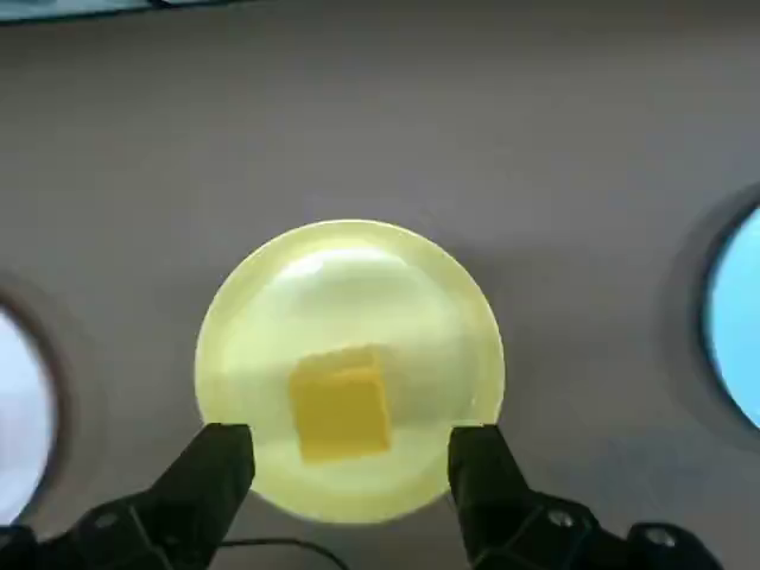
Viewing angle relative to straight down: 3°
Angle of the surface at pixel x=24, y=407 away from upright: 80°
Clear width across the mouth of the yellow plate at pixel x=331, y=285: 6.8 in
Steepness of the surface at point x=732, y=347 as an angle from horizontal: 14°
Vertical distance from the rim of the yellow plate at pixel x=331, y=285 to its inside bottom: 0.4 in
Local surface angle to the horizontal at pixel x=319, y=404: 2°
